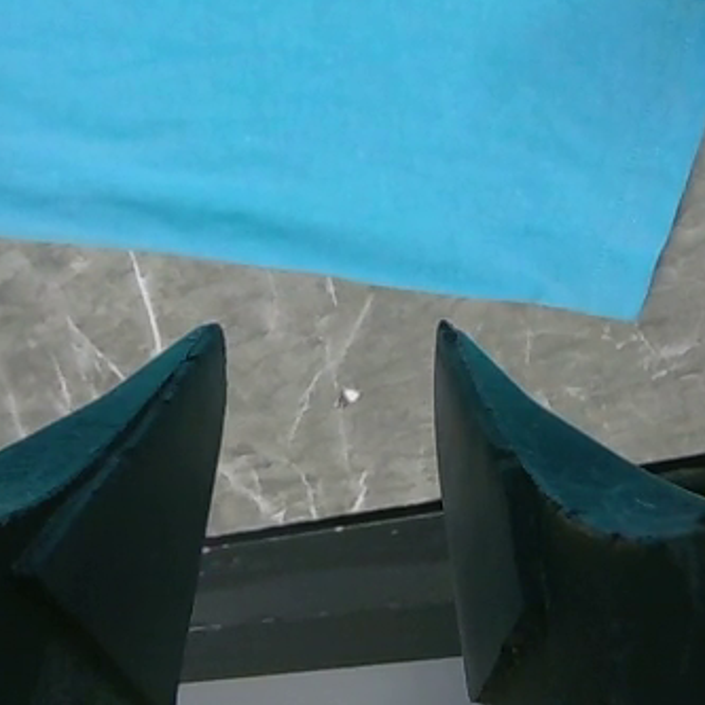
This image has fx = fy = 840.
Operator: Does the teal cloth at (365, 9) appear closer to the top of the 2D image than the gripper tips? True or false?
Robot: True.
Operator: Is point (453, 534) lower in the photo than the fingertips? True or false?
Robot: True.
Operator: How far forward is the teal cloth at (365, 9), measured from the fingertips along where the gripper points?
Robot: Around 5.1in forward.
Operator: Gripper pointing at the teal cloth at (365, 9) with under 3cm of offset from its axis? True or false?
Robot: true
